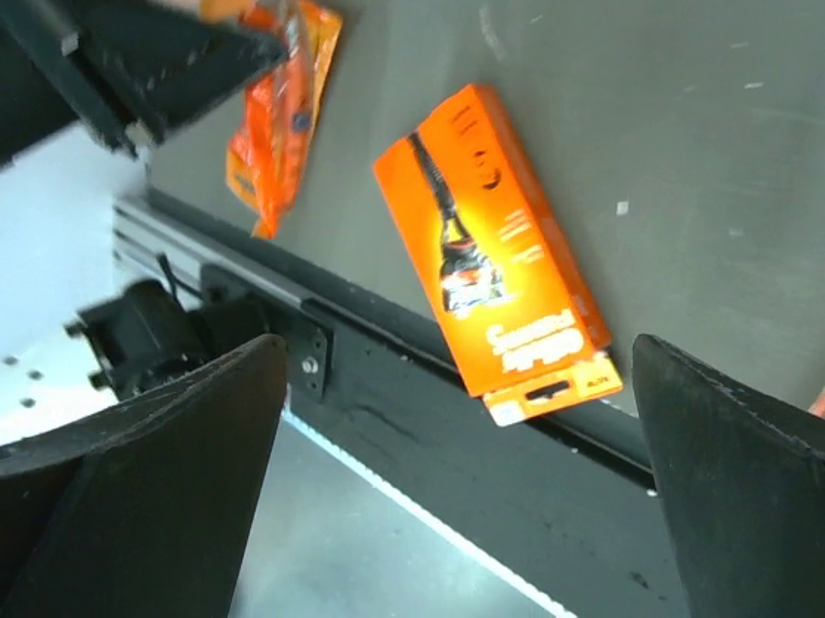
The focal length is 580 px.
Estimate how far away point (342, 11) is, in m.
0.428
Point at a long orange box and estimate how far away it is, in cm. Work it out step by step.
Pixel: (527, 336)
Edge pixels: (427, 117), (559, 407)
Apparent span = √((559 - 427)² + (407 - 117)²) = 319 px
True span ≈ 20.0 cm
Distance = focal length × true span / apparent span = 580 × 20.0 / 319 = 36.4 cm
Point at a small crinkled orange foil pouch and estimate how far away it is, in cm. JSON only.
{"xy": [268, 153], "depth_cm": 32.0}
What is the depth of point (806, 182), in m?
0.273
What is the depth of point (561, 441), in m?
0.379
